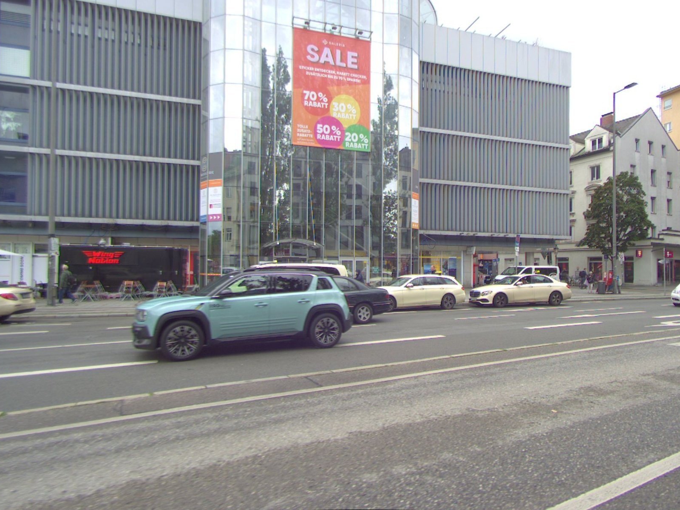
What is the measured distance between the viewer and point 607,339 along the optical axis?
759 cm

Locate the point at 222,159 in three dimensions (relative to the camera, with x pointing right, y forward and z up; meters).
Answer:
(-6.57, 23.97, 5.13)

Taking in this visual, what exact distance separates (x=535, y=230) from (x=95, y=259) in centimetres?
3277

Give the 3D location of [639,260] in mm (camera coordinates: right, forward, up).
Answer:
(31615, 42127, -571)

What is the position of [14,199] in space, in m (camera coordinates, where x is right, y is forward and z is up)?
(-19.81, 26.94, 3.26)

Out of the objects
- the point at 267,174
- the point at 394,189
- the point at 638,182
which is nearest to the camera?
the point at 394,189

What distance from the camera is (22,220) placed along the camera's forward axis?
2709 centimetres

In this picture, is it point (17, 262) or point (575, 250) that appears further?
point (575, 250)

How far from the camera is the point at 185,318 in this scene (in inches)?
291

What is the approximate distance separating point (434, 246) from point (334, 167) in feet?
43.8

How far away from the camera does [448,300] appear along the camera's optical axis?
17.6 m

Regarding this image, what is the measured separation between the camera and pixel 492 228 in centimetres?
3531

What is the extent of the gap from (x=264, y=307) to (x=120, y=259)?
1884 cm

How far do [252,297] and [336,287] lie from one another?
170cm

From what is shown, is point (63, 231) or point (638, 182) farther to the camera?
point (638, 182)

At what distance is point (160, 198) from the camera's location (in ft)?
95.1

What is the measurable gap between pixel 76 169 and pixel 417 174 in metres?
23.5

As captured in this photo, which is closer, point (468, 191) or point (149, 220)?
point (149, 220)

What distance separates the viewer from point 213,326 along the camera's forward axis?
7.49 meters

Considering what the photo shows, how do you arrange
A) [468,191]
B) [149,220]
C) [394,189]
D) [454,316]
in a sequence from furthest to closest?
[468,191]
[149,220]
[394,189]
[454,316]

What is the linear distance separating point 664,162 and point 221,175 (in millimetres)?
53797

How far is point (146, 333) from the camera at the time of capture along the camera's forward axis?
10484 mm

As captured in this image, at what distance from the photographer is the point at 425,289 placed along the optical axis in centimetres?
1711
